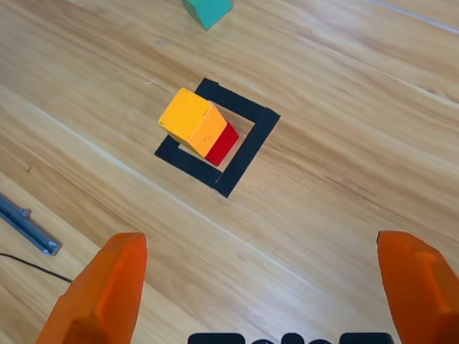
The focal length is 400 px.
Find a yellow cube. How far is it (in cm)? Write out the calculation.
Location: (191, 118)
Endpoints: (169, 104), (217, 137)
Size in pixels = sqrt((217 - 169)**2 + (137 - 104)**2) = 58 px
True size ~ 5.2 cm
Distance = focal length * true size / size in pixels = 400 * 5.2 / 58 = 35.9 cm
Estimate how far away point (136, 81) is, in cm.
47.0
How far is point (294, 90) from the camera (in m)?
0.419
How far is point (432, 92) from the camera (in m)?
0.383
